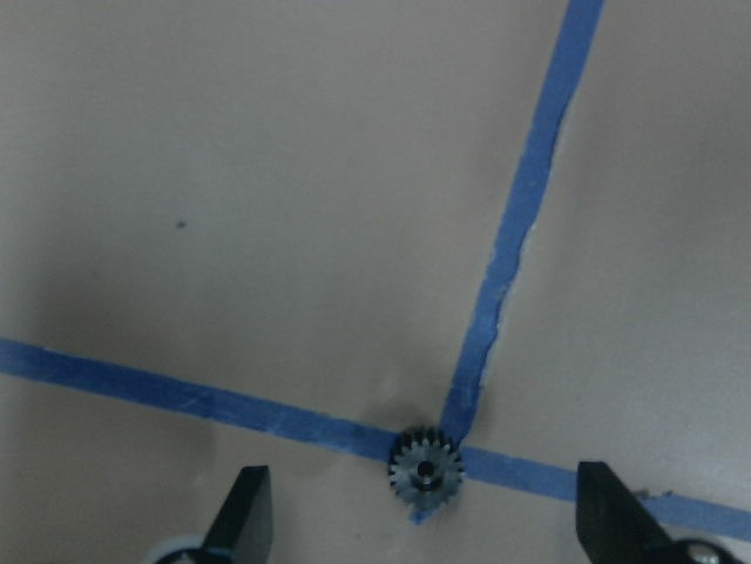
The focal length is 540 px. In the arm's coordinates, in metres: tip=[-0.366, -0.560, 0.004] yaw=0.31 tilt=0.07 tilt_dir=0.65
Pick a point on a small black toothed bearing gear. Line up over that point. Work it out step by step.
Small black toothed bearing gear: at (426, 472)
Spot straight below the gripper: (420, 477)
Offset right in the picture: about 0.002 m
Offset up in the picture: about 0.002 m
Picture right, in the arm's axes = (cos(yaw), sin(yaw)) = (cos(0.31), sin(0.31)) = (0.952, 0.305)
Picture up, in the arm's axes = (-sin(yaw), cos(yaw)) = (-0.305, 0.952)
Move = offset right * picture right + offset up * picture up = 0.002 * (0.952, 0.305) + 0.002 * (-0.305, 0.952) = (0.001, 0.003) m
Target = tip + move = (-0.366, -0.560) + (0.001, 0.003) = (-0.365, -0.557) m
Length of the move = sqrt(0.001^2 + 0.003^2) = 0.003 m
Lined up to begin with (within 0.02 m)? 0.003 < 0.02, so yes
